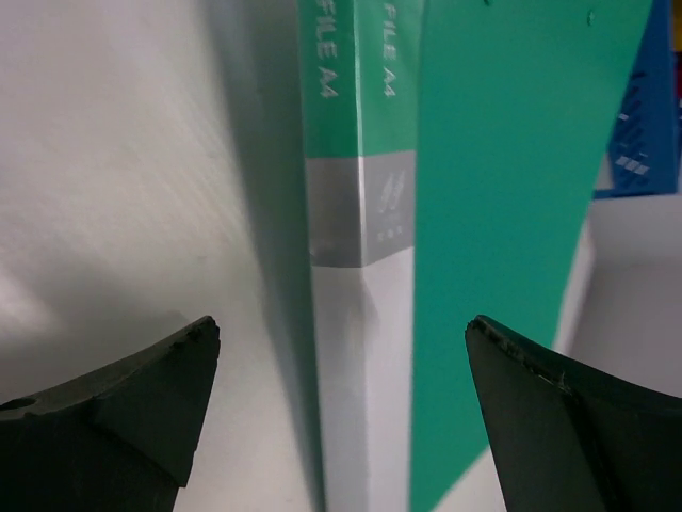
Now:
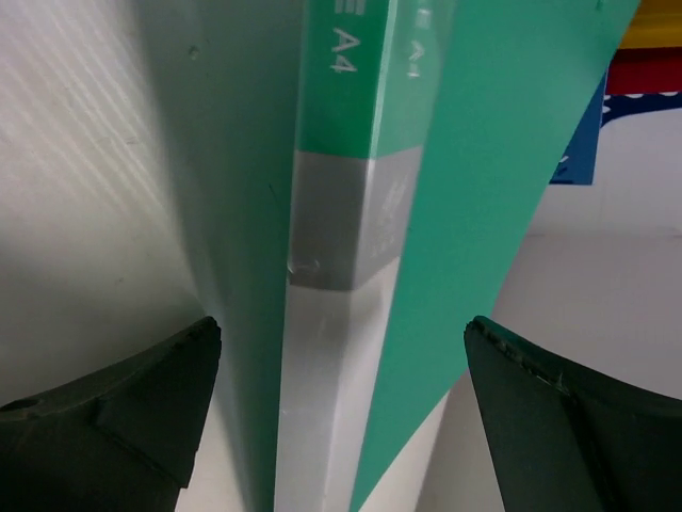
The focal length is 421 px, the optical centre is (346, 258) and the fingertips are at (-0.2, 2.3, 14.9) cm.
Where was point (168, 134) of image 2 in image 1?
[240, 153]
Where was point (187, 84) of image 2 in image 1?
[254, 117]
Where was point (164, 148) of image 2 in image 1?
[238, 163]
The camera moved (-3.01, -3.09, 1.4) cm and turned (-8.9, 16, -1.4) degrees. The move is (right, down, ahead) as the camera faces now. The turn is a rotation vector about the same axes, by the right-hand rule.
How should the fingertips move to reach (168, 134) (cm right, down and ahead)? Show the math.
In image 1: (240, 153)
Lens distortion: small
Corrected for the turn = (240, 153) rotated by (8.9, -16, 1.4) degrees = (95, 57)
Disparity in y = 57 − 134 = -77 px
Pixels from centre = 57 − 258 = -201 px
Depth = (focal length × move down − pixels from centre × move ahead) ÷ disparity = (421 × (-3.09) − (-201) × 1.4) ÷ (-77) = (-1300.89 − (-281.4)) ÷ (-77) = -1019.49 ÷ (-77) = 13.2 cm
Right of the camera = (x − centre x) × depth ÷ focal length = (168 − 346) × 13.2 ÷ 421 = -5.6 cm
Down from the camera = (y − centre y) × depth ÷ focal length = (134 − 258) × 13.2 ÷ 421 = -3.9 cm
Offset = (right, down, depth) − fingertips = (-5.6, -3.9, 13.2) − (-0.2, 2.3, 14.9) = (-5.4, -6.2, -1.7) cm
Between the fingers? no
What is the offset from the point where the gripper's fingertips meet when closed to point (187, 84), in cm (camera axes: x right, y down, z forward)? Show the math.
In image 1: (254, 117)
Lens distortion: small
Corrected for the turn = (254, 117) rotated by (8.9, -16, 1.4) degrees = (111, 13)
Disparity in x = 111 − 187 = -76 px
Pixels from centre = 111 − 346 = -235 px
Depth = (focal length × move right − pixels from centre × move ahead) ÷ disparity = (421 × (-3.01) − (-235) × 1.4) ÷ (-76) = (-1267.21 − (-329)) ÷ (-76) = -938.21 ÷ (-76) = 12.3 cm
Right of the camera = (x − centre x) × depth ÷ focal length = (187 − 346) × 12.3 ÷ 421 = -4.6 cm
Down from the camera = (y − centre y) × depth ÷ focal length = (84 − 258) × 12.3 ÷ 421 = -5.1 cm
Offset = (right, down, depth) − fingertips = (-4.6, -5.1, 12.3) − (-0.2, 2.3, 14.9) = (-4.4, -7.4, -2.6) cm
Between the fingers? no
